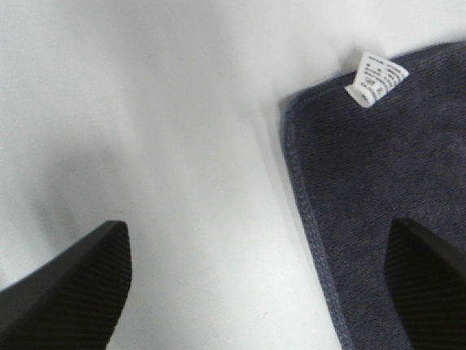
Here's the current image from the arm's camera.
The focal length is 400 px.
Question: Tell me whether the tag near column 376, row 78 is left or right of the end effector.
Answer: Right

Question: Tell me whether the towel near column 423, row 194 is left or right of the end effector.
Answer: Right

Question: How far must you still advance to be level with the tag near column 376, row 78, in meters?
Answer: About 0.07 m

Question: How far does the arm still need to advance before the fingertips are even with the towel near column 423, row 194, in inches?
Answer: About 3 in

